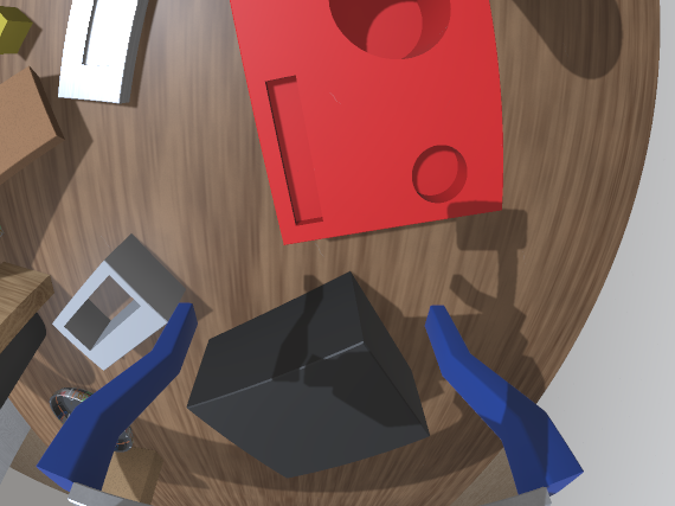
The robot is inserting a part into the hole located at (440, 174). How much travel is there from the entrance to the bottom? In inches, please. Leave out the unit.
0.5
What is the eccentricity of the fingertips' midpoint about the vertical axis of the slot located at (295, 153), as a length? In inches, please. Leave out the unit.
2.2
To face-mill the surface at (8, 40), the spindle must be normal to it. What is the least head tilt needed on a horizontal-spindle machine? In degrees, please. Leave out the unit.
0
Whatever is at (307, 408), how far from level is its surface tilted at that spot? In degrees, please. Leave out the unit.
0
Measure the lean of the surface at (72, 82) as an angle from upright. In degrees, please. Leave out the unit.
90
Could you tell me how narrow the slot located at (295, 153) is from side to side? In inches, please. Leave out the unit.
0.5
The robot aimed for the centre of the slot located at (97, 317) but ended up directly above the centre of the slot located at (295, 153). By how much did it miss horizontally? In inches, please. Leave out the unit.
7.1
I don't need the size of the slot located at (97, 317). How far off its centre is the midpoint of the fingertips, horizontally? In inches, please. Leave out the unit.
6.3
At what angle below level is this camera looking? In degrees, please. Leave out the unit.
62
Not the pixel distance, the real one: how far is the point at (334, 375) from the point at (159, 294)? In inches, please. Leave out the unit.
5.0
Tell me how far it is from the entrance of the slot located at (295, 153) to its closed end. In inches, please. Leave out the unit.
0.2
